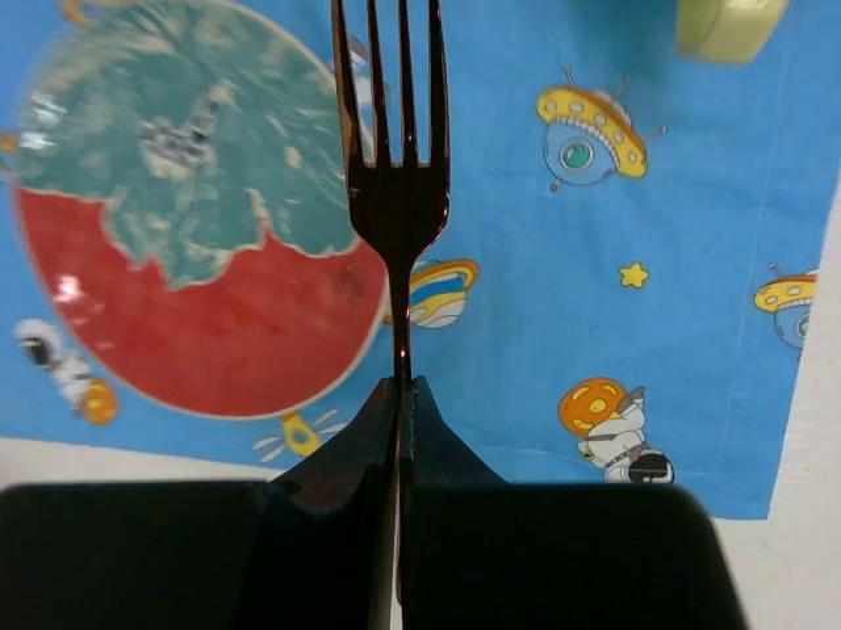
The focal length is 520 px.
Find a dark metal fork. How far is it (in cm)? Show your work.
Pixel: (398, 202)
Endpoints: (348, 197), (448, 191)
Size in pixels = sqrt((448 - 348)**2 + (197 - 191)**2) = 100 px
True size ~ 2.5 cm
Distance = focal length * true size / size in pixels = 520 * 2.5 / 100 = 13.0 cm
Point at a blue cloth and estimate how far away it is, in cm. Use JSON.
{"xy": [614, 288], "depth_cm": 24.8}
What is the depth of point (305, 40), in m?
0.242
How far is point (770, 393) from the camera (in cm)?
25.3
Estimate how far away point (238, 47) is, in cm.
23.3
